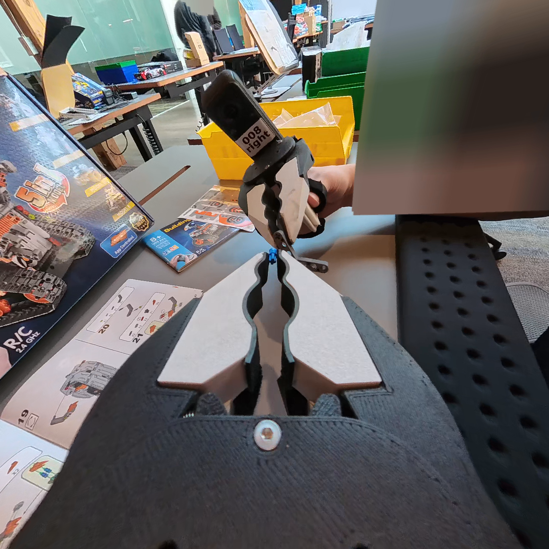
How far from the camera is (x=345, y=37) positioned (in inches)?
50.72

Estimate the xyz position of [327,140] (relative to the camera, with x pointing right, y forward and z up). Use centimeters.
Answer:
(9.2, 40.1, 23.3)

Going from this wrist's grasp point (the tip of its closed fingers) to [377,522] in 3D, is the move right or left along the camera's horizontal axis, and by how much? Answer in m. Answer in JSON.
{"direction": "right", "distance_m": 0.018}

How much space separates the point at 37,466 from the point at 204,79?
3228 mm

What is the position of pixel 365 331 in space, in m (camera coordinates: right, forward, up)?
(0.031, 0.080, -0.020)

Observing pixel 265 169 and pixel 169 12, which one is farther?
pixel 169 12

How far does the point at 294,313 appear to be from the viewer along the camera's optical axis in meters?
0.089

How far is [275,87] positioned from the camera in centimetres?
129.4

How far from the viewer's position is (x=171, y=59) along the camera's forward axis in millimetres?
2434

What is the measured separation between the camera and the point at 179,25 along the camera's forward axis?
3.135 meters

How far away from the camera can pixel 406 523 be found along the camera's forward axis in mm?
39

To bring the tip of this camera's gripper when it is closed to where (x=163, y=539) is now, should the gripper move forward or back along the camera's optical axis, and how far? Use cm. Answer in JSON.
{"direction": "back", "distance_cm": 11.5}

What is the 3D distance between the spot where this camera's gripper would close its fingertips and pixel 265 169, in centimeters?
13.8

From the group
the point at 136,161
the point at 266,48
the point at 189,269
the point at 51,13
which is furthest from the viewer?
the point at 51,13

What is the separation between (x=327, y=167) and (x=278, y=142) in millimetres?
66

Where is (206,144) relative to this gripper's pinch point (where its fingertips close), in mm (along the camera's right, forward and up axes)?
(-141, 323, 254)

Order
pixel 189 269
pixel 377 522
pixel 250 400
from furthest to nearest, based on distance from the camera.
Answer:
pixel 189 269, pixel 250 400, pixel 377 522

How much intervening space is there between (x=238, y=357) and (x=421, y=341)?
0.652 ft

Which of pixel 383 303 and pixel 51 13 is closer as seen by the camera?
pixel 383 303

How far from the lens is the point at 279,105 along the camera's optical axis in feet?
1.802

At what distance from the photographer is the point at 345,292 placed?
10.93 inches

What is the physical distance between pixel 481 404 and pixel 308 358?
0.604 feet

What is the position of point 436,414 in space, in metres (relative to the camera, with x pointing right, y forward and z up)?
(0.040, 0.057, -0.035)

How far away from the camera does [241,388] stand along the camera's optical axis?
0.076 meters

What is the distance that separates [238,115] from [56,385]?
0.330 meters

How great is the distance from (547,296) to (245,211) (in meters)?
0.487

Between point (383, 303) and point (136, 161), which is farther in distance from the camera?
point (136, 161)
